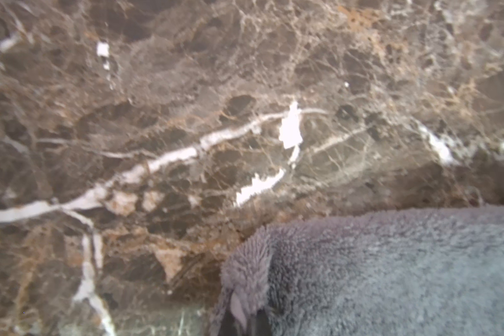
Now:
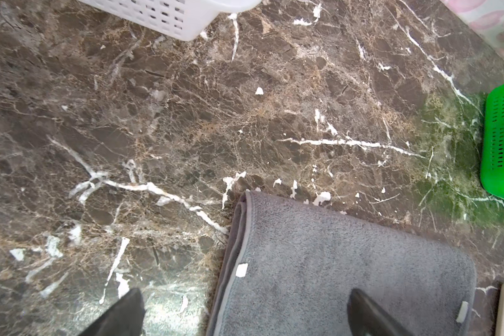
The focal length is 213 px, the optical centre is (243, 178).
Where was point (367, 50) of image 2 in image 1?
[459, 134]
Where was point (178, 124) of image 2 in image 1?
out of view
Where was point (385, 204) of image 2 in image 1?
out of view
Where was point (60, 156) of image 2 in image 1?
out of view
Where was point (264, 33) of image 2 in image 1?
[170, 277]
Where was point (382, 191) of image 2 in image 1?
out of view
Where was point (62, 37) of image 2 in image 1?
out of view
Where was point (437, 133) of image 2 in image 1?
out of view
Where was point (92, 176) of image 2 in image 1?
out of view
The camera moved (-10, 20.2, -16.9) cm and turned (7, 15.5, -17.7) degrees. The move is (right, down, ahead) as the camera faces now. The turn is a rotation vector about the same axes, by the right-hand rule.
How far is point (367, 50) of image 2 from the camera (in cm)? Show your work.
Match in image 1: (459, 134)
Lens distortion: small, but non-square pixels can throw off triangulation
Depth by eye ≈ 31.3 cm
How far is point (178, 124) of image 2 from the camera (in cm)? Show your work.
Match in image 1: out of view, so can't triangulate
Depth by eye ≈ 21.5 cm
